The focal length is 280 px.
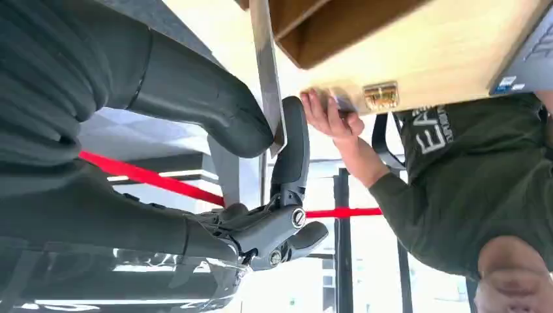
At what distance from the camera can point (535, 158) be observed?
692 millimetres

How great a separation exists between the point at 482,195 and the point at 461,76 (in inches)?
14.60

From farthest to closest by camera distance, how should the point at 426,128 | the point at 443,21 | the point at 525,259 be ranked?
the point at 426,128 > the point at 525,259 > the point at 443,21

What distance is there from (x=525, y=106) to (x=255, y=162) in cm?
107.2

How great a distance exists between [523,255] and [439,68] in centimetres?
46.1

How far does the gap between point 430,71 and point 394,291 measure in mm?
3120

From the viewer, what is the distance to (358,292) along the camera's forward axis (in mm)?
3107

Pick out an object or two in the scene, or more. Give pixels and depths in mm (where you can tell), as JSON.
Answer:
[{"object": "thin grey card", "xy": [266, 72]}, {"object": "gold sensor", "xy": [381, 96], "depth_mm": 516}]

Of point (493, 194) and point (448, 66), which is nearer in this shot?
point (448, 66)

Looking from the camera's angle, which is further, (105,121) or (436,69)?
(105,121)

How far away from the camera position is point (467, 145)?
2.458ft

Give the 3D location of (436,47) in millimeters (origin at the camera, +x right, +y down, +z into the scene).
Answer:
(228, -159, 399)

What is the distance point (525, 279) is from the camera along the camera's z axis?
54.7 cm

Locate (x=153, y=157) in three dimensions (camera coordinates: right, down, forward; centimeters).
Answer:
(-158.3, -1.3, 360.9)

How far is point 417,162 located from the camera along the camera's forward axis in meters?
0.83

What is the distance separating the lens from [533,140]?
721 mm

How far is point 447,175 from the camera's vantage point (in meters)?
0.74

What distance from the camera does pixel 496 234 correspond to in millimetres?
643
